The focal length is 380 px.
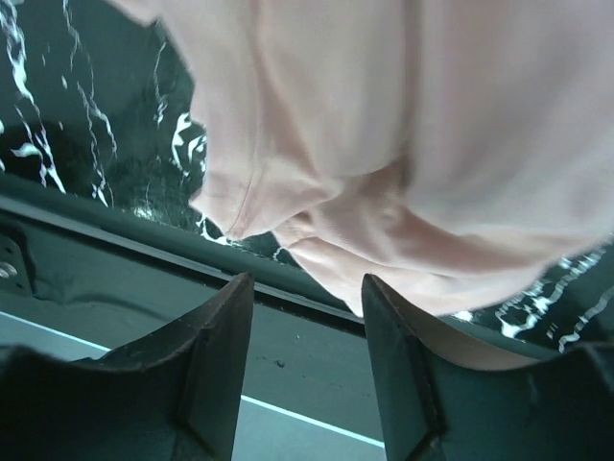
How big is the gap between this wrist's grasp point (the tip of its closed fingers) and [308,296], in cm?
13.1

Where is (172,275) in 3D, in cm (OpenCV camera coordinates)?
(-10.8, 3.2, 29.2)

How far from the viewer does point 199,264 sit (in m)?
0.283

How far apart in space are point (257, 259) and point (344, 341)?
93mm

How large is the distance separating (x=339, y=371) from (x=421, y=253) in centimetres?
16.3

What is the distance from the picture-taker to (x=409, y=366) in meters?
0.082

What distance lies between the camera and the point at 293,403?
0.341 m

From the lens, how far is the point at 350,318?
280mm

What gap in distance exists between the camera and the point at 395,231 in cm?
18.1

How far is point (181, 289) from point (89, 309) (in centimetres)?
10.3

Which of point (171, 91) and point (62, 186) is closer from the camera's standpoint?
point (171, 91)

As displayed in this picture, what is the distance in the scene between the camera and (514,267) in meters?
0.183

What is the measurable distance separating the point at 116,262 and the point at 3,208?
0.098 m

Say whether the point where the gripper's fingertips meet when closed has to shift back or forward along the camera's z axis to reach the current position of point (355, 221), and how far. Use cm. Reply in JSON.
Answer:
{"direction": "forward", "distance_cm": 3.8}

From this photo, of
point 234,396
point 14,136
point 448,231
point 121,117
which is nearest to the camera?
point 234,396

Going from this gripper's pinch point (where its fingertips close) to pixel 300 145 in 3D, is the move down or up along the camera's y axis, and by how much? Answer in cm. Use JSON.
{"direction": "up", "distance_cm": 6.0}

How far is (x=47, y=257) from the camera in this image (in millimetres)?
310

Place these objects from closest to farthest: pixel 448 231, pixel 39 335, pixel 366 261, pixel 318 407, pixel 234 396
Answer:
1. pixel 234 396
2. pixel 448 231
3. pixel 366 261
4. pixel 318 407
5. pixel 39 335

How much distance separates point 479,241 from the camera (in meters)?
0.179

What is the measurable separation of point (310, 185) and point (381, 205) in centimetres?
3.6

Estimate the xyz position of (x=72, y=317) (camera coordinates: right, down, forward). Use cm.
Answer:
(-22.0, 7.6, 34.3)

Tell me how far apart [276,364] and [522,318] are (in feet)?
0.626

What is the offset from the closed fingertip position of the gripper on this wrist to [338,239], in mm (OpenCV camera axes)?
(16, -17, 46)

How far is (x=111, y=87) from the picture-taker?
221mm

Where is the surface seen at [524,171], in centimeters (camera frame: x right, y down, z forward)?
(9.1, -2.7, 15.9)

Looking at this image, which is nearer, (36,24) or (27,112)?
(36,24)
